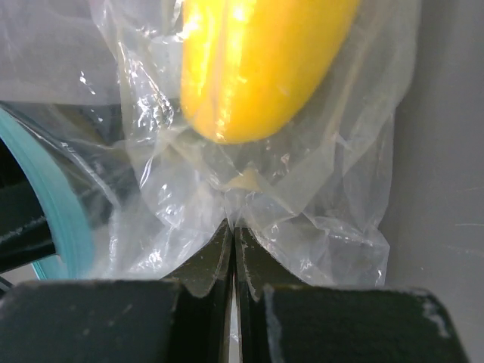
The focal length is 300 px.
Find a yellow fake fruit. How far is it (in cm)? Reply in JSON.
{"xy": [258, 56], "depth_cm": 10.7}
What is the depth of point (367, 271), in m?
0.146
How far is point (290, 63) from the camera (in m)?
0.110
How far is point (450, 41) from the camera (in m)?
0.114
